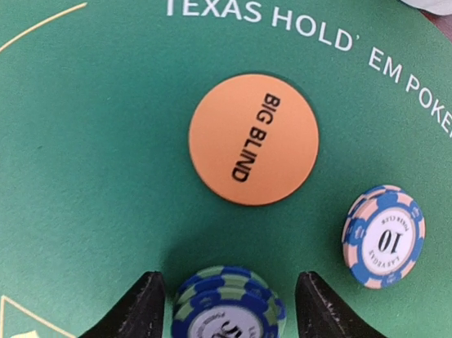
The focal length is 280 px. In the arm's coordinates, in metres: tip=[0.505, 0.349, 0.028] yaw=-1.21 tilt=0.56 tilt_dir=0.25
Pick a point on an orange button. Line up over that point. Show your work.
Orange button: at (255, 137)
Where the gripper would land: (230, 288)
Gap right in the image ≈ 0.009 m
Gap up in the image ≈ 0.056 m
Image right, in the arm's axes = (cos(yaw), sin(yaw)) = (cos(-1.21), sin(-1.21)) = (0.353, -0.936)
Image up, in the arm's axes = (-sin(yaw), cos(yaw)) = (0.936, 0.353)
Move = gap right × image right + gap up × image up = 0.009 × (0.353, -0.936) + 0.056 × (0.936, 0.353) = (0.056, 0.011) m
New position = tip + move = (0.505, 0.349) + (0.056, 0.011) = (0.561, 0.360) m
Length of the move = √(0.056² + 0.011²) = 0.057 m
Lined up to begin with (within 0.02 m)? 0.057 ≥ 0.02, so no
